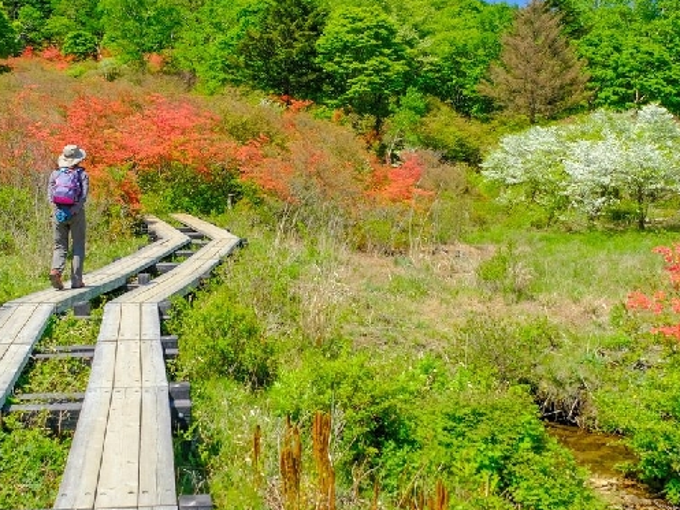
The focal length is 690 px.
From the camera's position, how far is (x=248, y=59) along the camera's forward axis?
29902 millimetres

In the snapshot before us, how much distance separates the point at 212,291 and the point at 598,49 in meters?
35.4

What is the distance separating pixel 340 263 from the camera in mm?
11651

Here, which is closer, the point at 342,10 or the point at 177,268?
the point at 177,268

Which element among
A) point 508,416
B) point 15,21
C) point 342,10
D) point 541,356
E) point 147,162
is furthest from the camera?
point 15,21

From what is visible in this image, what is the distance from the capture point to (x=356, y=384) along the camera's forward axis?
17.1ft

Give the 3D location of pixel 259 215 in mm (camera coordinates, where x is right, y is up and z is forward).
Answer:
(-1747, 857, 14695)

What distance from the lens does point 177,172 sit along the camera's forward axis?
15.5 metres

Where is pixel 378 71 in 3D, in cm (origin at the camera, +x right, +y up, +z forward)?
(155, 754, 2821)

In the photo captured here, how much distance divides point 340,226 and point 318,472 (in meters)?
9.99

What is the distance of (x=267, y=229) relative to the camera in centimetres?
1374

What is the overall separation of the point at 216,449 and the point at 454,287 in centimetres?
678

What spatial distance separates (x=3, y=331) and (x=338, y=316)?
3.87 meters

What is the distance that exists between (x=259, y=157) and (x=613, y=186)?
30.4ft

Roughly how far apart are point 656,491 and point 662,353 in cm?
159

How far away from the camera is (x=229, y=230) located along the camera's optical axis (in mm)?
13642

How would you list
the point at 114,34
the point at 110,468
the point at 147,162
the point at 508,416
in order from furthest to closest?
the point at 114,34, the point at 147,162, the point at 508,416, the point at 110,468

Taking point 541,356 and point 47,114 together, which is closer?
point 541,356

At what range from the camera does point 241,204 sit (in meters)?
15.3

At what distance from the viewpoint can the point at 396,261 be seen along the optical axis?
12746mm

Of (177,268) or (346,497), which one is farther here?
(177,268)

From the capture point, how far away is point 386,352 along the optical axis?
7.93m

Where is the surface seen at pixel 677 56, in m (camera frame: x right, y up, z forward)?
(17.93, 10.58, 37.49)
